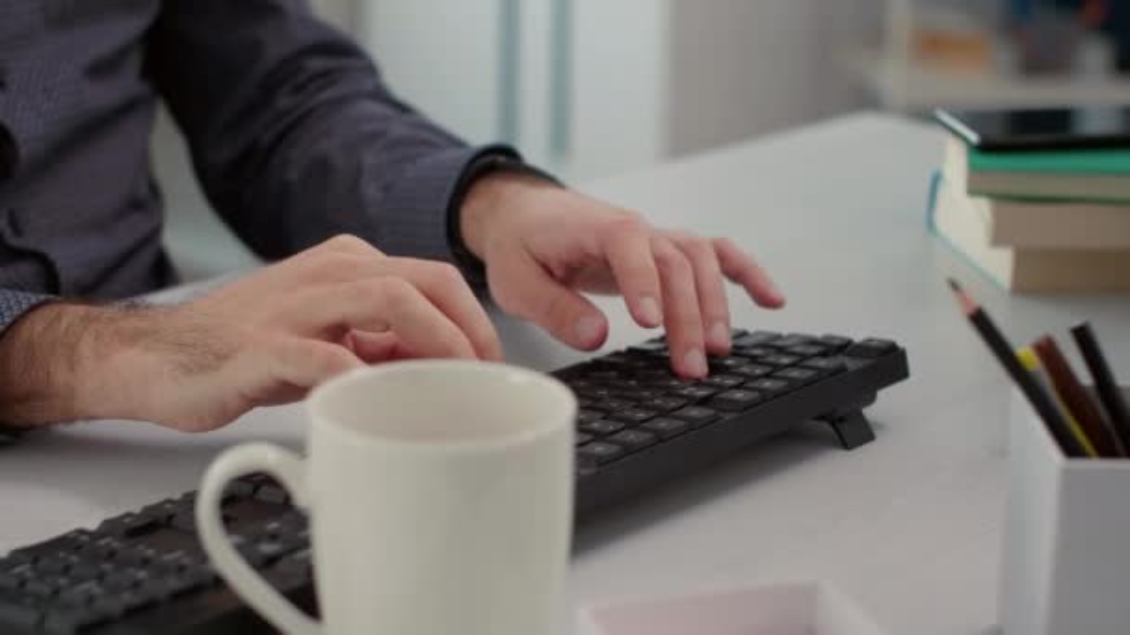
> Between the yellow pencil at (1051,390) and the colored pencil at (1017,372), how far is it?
The distance is about 0.04 m.
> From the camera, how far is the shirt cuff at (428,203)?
The depth is 1.58 m.
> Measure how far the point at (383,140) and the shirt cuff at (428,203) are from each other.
0.14 m
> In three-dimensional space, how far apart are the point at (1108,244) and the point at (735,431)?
It's about 0.44 m.
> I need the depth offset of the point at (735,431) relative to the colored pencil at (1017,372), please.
by 0.20 m
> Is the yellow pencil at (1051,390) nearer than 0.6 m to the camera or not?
no
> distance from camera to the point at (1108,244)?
1.55 m.
